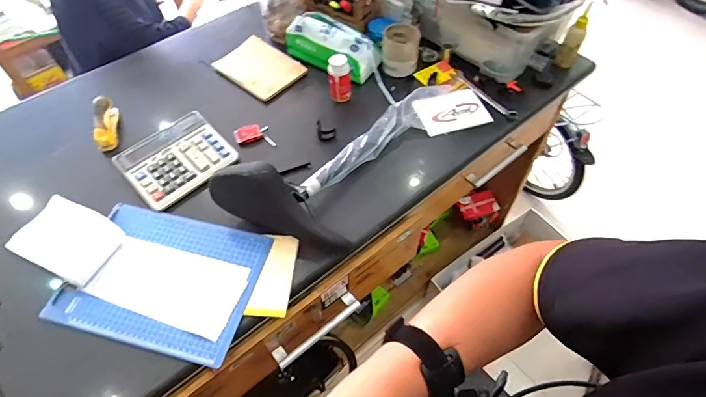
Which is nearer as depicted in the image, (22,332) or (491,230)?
(22,332)

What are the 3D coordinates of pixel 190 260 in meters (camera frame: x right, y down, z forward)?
(-0.282, 0.107, 0.734)

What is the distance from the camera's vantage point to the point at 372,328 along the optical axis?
1416 millimetres

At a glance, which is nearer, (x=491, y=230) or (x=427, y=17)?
(x=427, y=17)

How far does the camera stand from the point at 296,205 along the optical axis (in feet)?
2.297

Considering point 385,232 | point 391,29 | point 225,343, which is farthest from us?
point 391,29

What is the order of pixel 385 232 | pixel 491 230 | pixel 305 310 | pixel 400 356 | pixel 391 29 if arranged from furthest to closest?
1. pixel 491 230
2. pixel 391 29
3. pixel 385 232
4. pixel 305 310
5. pixel 400 356

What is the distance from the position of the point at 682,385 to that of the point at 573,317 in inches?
3.70

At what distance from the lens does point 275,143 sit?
89.1 cm

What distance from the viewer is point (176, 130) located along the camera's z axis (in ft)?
2.926

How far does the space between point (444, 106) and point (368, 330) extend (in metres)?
0.815

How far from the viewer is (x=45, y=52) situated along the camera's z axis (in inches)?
79.59

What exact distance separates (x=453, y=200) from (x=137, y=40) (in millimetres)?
950

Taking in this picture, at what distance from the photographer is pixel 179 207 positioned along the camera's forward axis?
0.801 metres

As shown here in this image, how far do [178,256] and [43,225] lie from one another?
25.6 cm

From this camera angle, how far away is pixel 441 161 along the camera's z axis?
0.924 meters

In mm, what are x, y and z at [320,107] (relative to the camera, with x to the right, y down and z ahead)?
(-75, -208, 968)

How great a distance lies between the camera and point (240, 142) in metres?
0.873

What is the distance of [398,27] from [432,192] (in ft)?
1.287

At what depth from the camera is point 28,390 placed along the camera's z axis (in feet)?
2.115

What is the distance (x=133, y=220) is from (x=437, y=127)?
62.5 centimetres

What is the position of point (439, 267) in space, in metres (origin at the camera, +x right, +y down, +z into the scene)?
(0.323, 0.258, 1.581)
